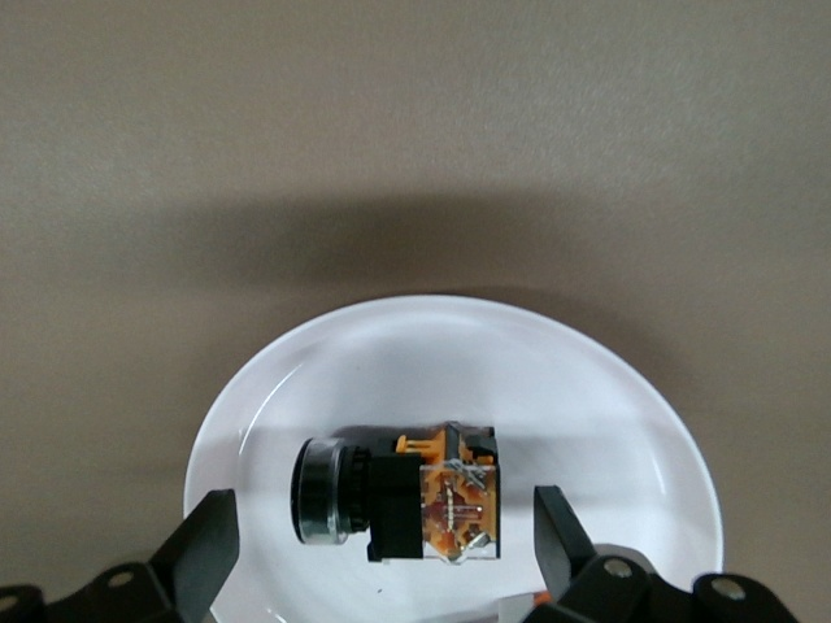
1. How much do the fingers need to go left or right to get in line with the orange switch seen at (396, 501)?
right by 4 mm
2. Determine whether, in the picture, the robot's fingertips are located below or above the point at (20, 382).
below
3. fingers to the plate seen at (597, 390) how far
approx. 78 mm
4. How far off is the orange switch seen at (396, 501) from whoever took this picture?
approx. 158 mm
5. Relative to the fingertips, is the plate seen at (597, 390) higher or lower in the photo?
higher
